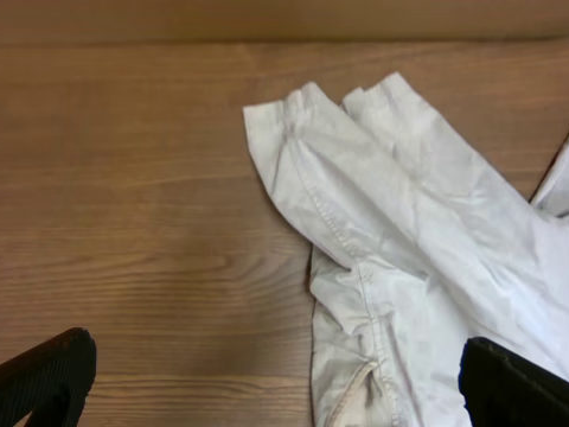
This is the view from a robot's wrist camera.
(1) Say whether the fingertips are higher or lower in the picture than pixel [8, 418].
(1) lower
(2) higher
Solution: 2
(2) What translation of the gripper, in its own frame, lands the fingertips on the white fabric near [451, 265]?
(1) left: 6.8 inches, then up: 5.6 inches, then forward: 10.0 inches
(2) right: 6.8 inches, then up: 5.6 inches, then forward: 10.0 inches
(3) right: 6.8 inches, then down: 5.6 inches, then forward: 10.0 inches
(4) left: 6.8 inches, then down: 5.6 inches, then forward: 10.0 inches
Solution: 3
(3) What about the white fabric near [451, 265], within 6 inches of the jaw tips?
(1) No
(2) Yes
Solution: 1
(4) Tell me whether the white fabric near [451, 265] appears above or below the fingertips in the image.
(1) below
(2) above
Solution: 2
